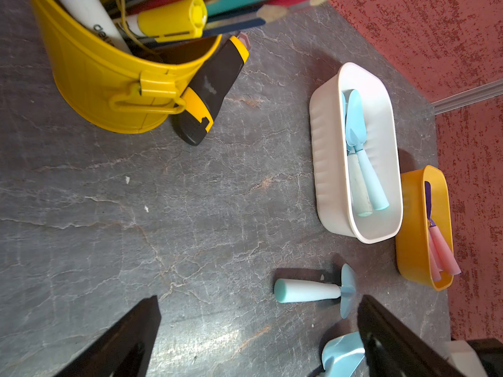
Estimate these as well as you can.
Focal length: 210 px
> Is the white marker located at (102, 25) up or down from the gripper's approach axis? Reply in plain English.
To aim directly at the white marker located at (102, 25), the end effector must shift, in its own frame, up.
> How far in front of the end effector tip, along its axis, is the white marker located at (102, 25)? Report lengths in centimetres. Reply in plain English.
In the pointing direction, the distance still to close between the jaws and the white marker located at (102, 25) is 6.6 cm.
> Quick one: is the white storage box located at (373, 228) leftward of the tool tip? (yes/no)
no
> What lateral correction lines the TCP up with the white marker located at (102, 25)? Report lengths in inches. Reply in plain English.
The left-right offset of the white marker located at (102, 25) with respect to the end effector is 3.0 in to the left.
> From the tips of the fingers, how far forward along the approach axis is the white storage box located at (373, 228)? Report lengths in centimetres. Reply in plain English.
For the fingertips to be even with the white storage box located at (373, 228), the arm must advance 21.7 cm.
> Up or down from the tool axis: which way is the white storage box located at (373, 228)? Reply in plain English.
In the tool frame, pointing straight at the white storage box located at (373, 228) requires the gripper to move down.
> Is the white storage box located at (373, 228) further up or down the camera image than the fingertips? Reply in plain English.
In the camera image, the white storage box located at (373, 228) appears further up.
